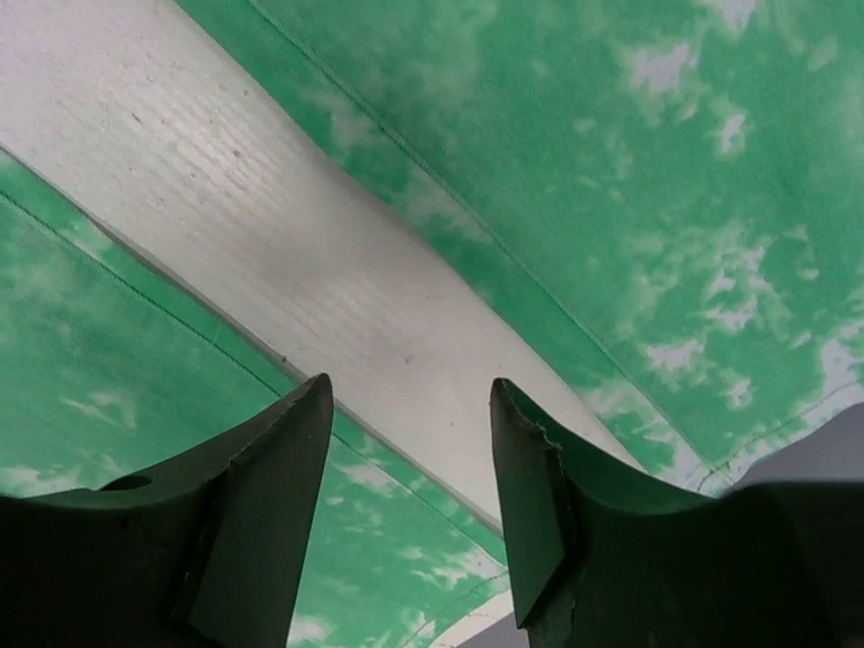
How distant is the trousers at pixel (648, 189) from the gripper fingertips in centimetres?
Answer:
The trousers at pixel (648, 189) is 10.6cm away.
